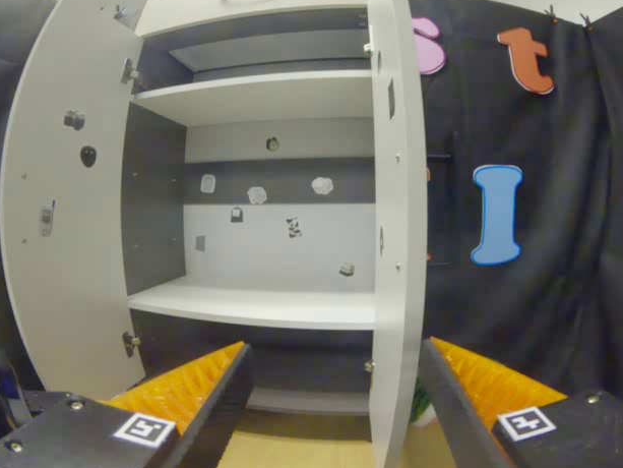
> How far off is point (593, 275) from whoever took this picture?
Roughly 0.757 meters from the viewpoint.
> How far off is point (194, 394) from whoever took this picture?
Roughly 0.103 meters from the viewpoint.
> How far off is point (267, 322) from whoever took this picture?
Roughly 0.567 meters from the viewpoint.
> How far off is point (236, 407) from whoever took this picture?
Roughly 0.116 meters from the viewpoint.
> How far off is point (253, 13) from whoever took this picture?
Roughly 0.463 meters from the viewpoint.
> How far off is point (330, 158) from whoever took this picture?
Roughly 0.727 meters from the viewpoint.
